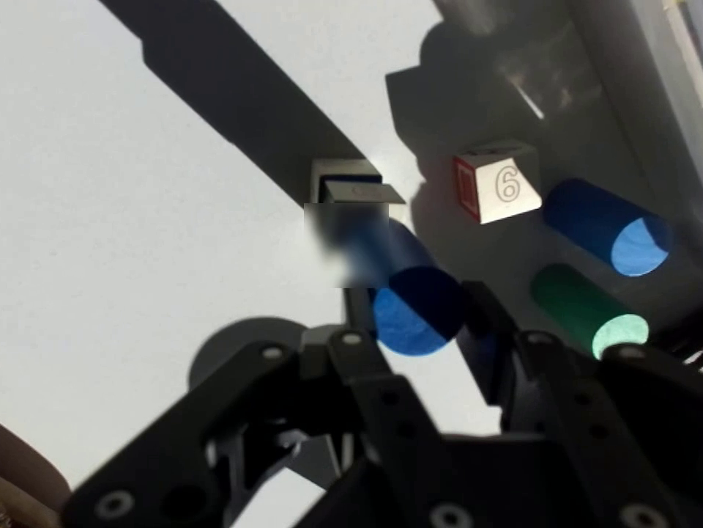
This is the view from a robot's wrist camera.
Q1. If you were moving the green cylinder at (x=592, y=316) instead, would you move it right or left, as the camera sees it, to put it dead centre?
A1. Left

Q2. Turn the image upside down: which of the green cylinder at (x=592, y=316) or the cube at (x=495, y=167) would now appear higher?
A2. The green cylinder

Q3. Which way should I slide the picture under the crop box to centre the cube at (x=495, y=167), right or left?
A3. Left

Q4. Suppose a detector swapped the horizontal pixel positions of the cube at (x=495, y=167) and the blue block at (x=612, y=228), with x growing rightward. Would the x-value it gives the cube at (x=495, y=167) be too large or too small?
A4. Too large

